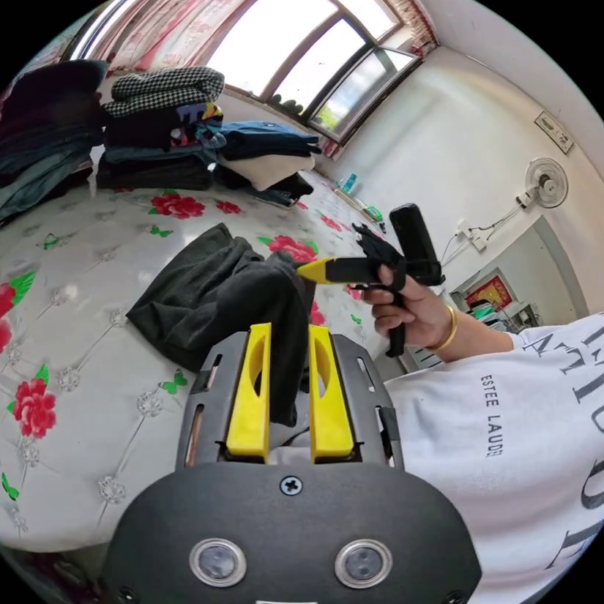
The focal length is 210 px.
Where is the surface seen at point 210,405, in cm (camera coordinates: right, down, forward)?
(-3.5, 3.9, 6.7)

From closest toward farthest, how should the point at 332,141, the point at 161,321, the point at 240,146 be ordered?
the point at 161,321
the point at 240,146
the point at 332,141

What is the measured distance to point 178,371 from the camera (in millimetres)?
259

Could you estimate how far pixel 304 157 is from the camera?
30.39 inches

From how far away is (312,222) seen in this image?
97.4 centimetres

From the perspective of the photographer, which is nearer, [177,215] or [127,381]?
[127,381]

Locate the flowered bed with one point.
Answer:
(81, 334)

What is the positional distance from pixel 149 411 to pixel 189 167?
28.29 inches

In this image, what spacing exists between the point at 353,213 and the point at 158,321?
6.293 ft

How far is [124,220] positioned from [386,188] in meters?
2.62

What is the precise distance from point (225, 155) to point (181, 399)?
775mm

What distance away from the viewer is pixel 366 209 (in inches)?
88.21

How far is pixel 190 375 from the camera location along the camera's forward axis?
10.46 inches

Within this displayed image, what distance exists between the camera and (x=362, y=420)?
0.216 feet

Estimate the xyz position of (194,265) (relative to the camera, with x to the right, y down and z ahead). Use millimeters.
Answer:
(-224, -81, 396)

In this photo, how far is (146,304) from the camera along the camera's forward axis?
0.29 m

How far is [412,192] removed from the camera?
80.45 inches

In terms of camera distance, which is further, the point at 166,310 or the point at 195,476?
the point at 166,310
